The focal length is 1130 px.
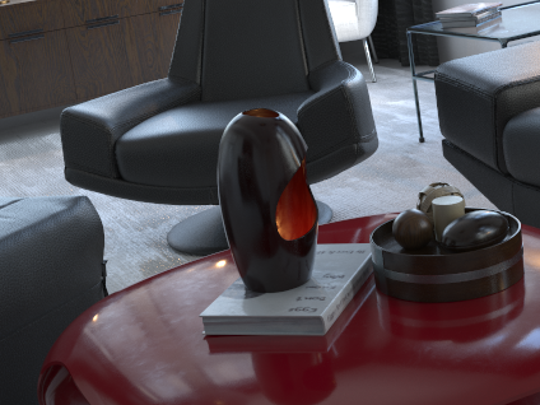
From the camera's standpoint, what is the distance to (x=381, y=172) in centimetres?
364

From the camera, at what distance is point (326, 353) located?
162 centimetres

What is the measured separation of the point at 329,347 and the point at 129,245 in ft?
5.67

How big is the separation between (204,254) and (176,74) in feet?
2.13

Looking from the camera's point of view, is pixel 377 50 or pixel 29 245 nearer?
pixel 29 245

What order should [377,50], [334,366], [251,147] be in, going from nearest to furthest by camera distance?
[334,366], [251,147], [377,50]

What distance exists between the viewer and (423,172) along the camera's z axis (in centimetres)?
356

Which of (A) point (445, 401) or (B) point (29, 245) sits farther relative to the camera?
(B) point (29, 245)

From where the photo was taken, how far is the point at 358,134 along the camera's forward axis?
112 inches

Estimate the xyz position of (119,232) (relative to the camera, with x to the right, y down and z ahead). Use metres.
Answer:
(-0.45, 0.09, 3.44)

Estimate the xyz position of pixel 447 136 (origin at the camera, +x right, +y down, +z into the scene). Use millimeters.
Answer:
(468, -172, 2964)

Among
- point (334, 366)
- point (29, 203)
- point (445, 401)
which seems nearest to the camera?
point (445, 401)

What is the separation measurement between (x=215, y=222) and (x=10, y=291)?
3.44 feet

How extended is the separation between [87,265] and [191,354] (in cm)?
76

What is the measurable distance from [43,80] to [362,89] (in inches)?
95.7

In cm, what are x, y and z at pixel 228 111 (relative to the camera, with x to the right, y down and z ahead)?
(-11, -25, 308)

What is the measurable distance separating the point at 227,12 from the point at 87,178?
0.74m

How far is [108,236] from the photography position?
3425mm

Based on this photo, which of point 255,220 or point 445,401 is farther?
point 255,220

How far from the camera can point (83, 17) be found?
4.99 m

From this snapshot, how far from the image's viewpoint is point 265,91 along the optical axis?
340 centimetres

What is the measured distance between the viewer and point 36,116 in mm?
5495

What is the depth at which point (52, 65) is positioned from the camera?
4982mm
